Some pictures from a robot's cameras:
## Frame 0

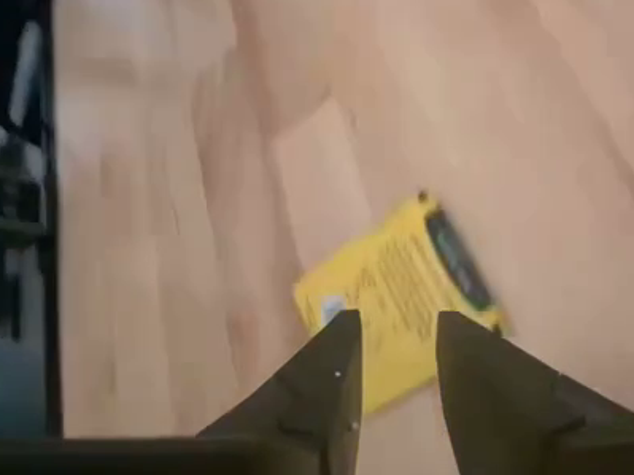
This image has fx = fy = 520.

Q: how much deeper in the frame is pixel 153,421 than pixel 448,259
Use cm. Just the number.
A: 8.3
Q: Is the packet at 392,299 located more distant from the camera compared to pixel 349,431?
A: Yes.
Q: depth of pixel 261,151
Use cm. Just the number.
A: 26.9
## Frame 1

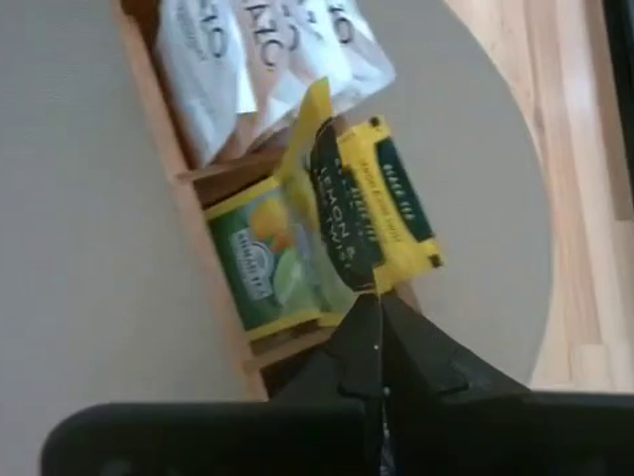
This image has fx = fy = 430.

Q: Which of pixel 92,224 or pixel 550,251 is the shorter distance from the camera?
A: pixel 92,224
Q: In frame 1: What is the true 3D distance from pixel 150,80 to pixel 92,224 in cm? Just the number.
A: 7.6
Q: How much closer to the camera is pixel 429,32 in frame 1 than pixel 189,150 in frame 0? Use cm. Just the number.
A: 4.1
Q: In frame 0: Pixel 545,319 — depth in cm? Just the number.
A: 16.3
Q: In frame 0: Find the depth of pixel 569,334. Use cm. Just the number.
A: 15.8
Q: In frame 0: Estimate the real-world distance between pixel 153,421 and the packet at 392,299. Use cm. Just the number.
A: 15.3
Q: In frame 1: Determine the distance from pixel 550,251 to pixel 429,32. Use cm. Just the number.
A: 15.5
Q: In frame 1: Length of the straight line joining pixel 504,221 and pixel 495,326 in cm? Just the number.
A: 6.2
